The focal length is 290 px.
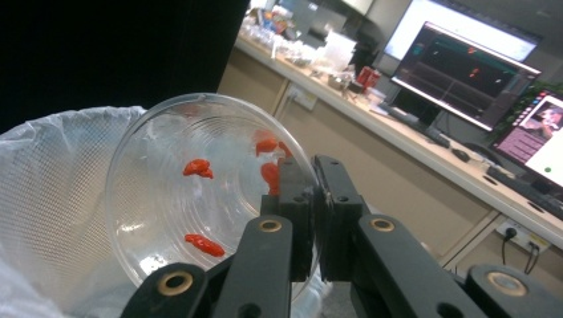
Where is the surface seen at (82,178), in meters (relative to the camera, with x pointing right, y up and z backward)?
(-0.182, -0.017, -0.264)

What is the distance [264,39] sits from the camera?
1663 millimetres

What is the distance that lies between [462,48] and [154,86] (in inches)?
58.19

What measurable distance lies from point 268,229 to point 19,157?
0.238 m

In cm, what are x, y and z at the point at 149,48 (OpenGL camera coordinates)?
(-41.4, 35.4, -90.7)

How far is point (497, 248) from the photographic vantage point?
1.257m

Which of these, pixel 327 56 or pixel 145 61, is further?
pixel 327 56

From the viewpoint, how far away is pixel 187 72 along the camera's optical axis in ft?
3.438

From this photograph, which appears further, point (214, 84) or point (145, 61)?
point (214, 84)

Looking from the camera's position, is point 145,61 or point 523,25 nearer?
point 145,61

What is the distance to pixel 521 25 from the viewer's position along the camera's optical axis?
9.637 feet

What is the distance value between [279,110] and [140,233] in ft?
5.090

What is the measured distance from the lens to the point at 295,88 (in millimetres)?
1574

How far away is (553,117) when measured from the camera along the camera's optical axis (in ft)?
4.341

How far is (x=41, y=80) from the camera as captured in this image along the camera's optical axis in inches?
29.03

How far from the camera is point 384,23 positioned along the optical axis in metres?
3.502

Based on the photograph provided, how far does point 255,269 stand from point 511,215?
4.935 ft

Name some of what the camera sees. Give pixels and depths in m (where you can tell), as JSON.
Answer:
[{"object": "bag", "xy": [53, 199], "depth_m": 0.250}, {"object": "clear plastic bowl", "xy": [193, 219]}]
